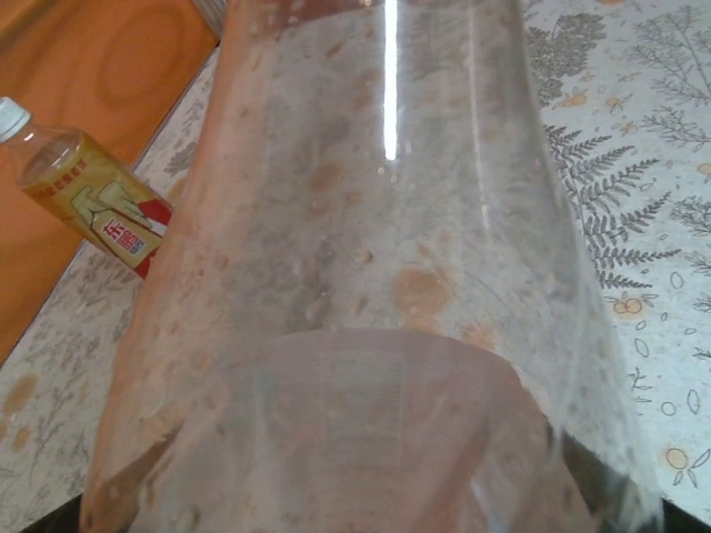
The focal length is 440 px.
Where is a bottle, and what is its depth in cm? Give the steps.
Location: (64, 171)
Edge pixels: (53, 213), (101, 148)
Size in pixels = √((101 - 53)² + (213 - 148)²) = 81 px
True size ≈ 6.3 cm
Depth = focal length · true size / size in pixels = 440 · 6.3 / 81 = 34.2 cm
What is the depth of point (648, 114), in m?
0.301
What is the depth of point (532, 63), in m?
0.380
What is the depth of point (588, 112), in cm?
32.4
